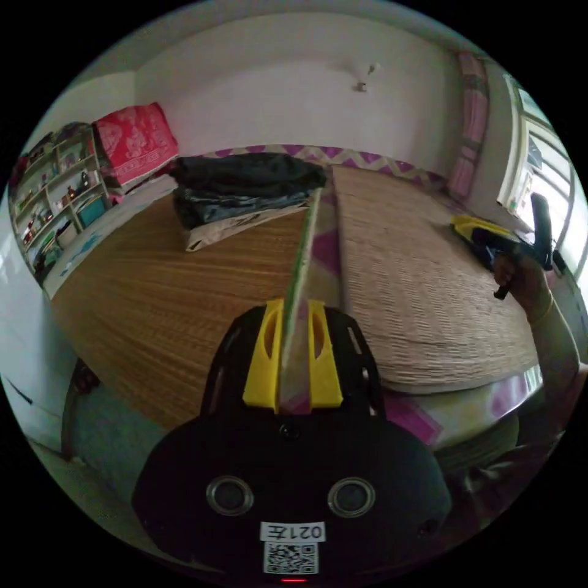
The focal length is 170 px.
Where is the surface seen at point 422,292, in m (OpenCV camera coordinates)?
(0.313, -0.021, 0.375)

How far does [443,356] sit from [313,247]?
42.9 centimetres

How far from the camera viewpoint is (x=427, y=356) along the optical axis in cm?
27.0

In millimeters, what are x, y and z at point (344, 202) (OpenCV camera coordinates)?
(220, -467, 736)

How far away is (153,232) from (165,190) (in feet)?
3.339

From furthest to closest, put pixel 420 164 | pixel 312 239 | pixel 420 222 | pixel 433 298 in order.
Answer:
pixel 420 164
pixel 420 222
pixel 312 239
pixel 433 298

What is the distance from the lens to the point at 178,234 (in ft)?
1.670

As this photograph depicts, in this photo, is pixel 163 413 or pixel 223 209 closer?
pixel 163 413

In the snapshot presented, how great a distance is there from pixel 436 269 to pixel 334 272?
1.148 ft

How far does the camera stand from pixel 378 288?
374 mm

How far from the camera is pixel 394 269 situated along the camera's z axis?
1.387 feet

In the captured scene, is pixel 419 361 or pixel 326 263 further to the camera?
pixel 326 263

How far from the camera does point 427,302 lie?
1.163 ft

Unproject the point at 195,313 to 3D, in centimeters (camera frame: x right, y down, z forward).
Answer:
(-20.3, 2.4, 31.0)

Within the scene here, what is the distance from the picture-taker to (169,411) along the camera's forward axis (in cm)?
19.2

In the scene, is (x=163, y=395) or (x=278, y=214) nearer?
(x=163, y=395)

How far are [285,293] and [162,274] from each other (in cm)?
34.6

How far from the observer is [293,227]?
0.519m

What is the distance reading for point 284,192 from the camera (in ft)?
1.731

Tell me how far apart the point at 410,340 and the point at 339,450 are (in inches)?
12.80

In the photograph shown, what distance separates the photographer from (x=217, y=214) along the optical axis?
439 mm

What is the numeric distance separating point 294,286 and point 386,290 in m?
0.213

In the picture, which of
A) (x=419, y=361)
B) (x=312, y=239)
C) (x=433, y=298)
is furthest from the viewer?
(x=312, y=239)
